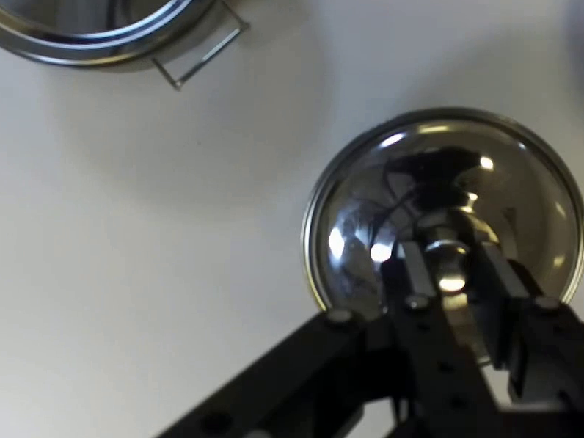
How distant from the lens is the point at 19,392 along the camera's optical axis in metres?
0.22

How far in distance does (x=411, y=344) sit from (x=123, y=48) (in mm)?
129

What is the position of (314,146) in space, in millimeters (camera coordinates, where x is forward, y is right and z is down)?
(215, 9, -29)

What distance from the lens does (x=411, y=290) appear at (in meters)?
0.14

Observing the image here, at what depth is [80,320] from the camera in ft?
0.72

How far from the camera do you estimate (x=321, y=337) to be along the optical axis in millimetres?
115

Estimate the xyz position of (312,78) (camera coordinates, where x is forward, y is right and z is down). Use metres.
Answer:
(0.213, 0.008, -0.056)

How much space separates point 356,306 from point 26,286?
0.13 meters

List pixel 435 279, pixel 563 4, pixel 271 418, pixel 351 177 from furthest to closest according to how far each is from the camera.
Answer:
pixel 563 4, pixel 351 177, pixel 435 279, pixel 271 418

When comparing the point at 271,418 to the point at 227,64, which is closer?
the point at 271,418

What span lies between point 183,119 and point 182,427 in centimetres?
14.5

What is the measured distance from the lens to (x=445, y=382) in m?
0.09

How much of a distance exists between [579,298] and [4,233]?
231mm

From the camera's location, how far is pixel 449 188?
0.558ft

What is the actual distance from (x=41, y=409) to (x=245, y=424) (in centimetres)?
16.4

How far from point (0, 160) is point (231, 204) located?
0.288 ft

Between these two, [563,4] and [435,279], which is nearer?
[435,279]

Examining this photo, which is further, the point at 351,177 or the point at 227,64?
the point at 227,64

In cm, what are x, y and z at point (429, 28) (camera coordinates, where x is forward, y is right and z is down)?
(21.0, 5.5, -7.6)

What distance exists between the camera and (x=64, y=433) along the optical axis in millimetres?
224

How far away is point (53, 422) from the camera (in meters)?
0.22

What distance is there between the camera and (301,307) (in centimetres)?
21.9

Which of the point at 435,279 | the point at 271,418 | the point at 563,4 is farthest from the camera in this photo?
the point at 563,4
